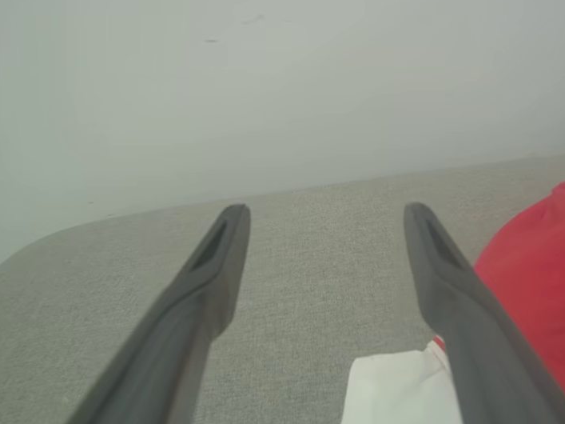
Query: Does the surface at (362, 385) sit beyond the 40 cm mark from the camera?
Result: No
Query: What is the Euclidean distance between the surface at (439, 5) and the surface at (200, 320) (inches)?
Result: 23.3 in
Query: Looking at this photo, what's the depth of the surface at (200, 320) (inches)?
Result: 3.1 in
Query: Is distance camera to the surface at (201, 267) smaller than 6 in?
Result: Yes
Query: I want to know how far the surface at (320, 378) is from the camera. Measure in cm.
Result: 24.0 cm
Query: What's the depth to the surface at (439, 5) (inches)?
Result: 20.4 in
